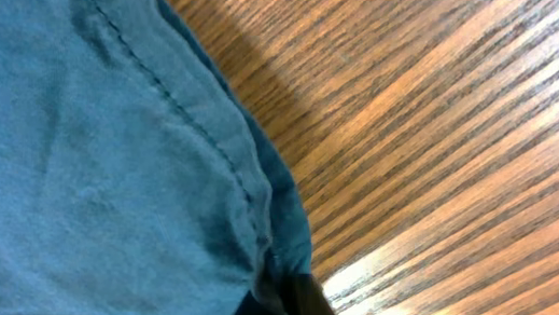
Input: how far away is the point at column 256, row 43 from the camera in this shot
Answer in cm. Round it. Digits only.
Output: 7
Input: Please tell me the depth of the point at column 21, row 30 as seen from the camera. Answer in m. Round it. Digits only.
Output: 0.08
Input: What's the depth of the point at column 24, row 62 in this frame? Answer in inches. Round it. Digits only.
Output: 3
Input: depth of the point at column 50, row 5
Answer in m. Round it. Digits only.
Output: 0.07
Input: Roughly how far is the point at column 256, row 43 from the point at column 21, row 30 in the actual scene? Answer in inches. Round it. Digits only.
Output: 2
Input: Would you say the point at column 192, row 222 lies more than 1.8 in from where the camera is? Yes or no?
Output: Yes.
